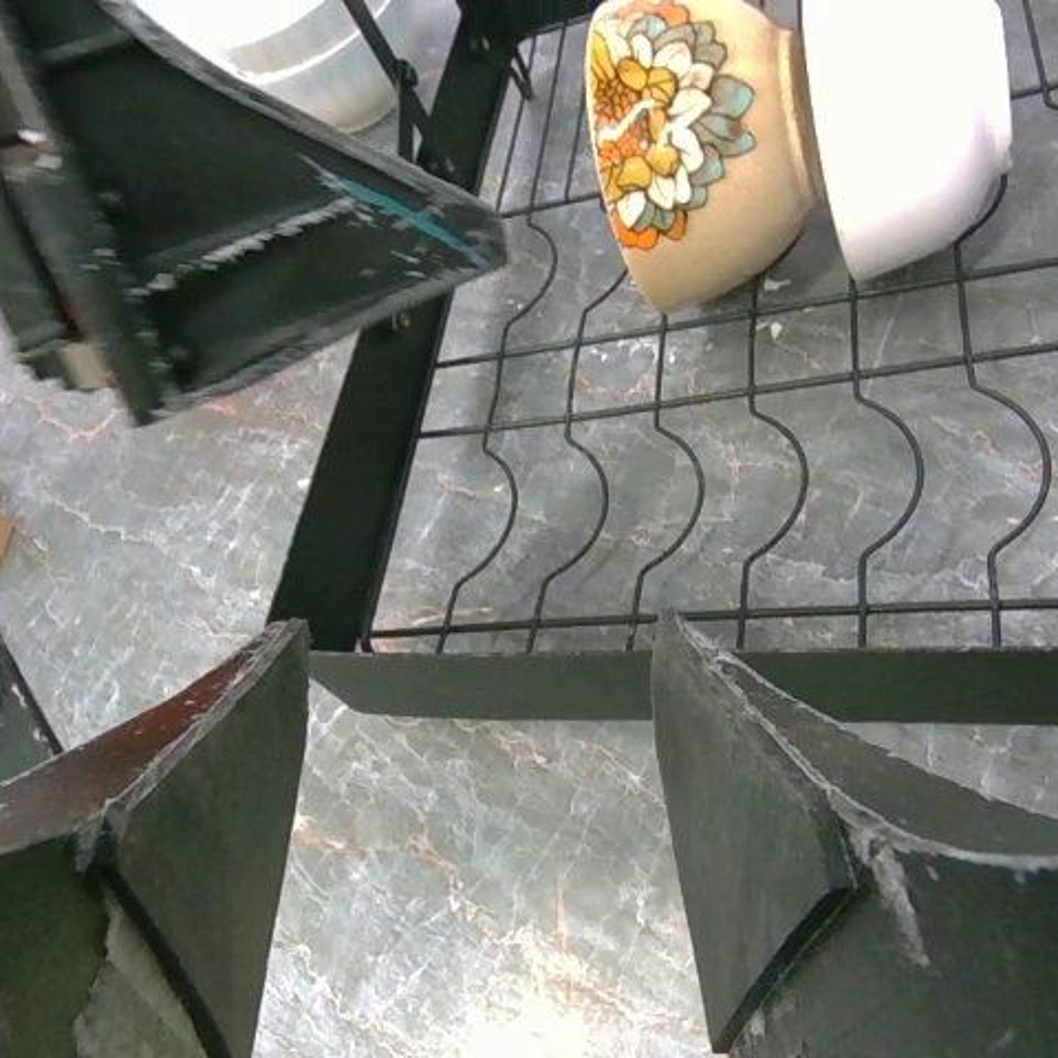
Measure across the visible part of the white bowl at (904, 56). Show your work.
Real size ≈ 6.1 cm
Edge pixels: (816, 142), (1011, 120)
Apparent size = √((1011 − 816)² + (142 − 120)²) = 196 px
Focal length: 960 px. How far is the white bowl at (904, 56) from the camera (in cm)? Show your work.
Depth = focal length × real size ÷ apparent size = 960 × 6.1 ÷ 196 = 29.9 cm
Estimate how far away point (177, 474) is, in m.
0.494
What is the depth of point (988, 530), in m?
0.303
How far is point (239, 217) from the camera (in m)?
0.180
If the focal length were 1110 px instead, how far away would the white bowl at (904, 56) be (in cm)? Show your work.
Depth = focal length × real size ÷ apparent size = 1110 × 6.1 ÷ 196 = 34.5 cm
